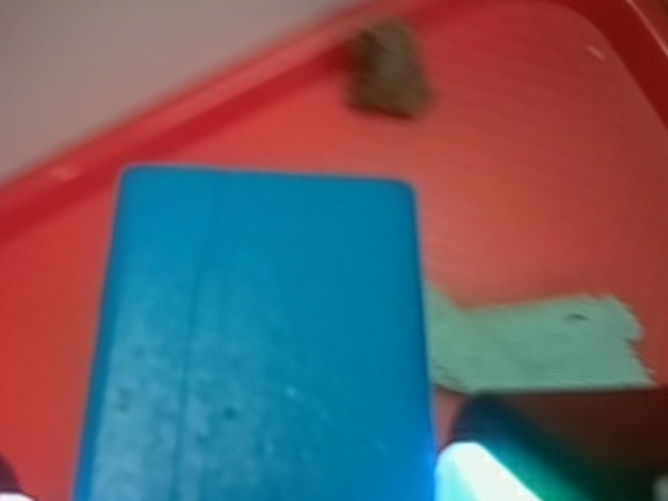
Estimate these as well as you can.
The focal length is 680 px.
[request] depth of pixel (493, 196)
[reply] 27.1 cm.
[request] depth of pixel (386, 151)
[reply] 27.4 cm.
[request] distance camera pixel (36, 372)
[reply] 26.5 cm.
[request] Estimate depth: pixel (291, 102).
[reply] 27.9 cm.
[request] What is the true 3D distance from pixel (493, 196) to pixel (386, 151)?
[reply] 4.5 cm.
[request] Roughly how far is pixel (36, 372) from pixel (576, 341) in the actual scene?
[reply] 20.7 cm.
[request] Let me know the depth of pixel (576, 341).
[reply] 25.3 cm.
